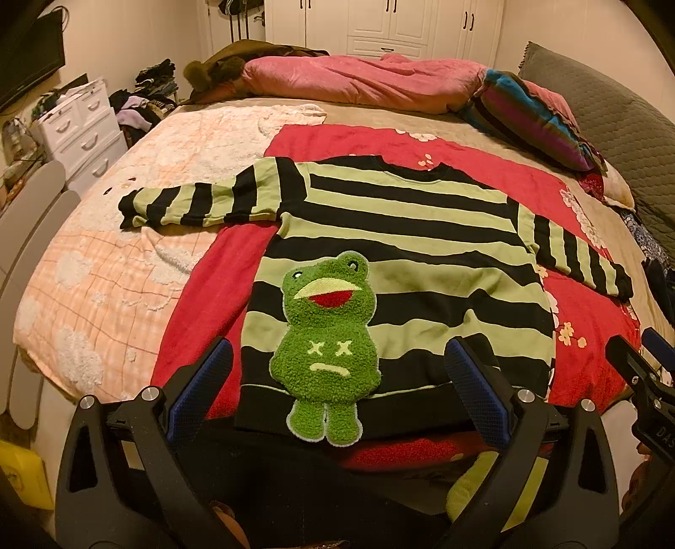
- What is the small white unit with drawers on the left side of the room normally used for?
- It is normally used for storing clothes and other belongings.
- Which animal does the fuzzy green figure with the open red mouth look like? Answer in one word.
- Frog
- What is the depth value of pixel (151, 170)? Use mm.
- 504 millimetres
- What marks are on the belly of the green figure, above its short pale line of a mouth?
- Two pale X shapes
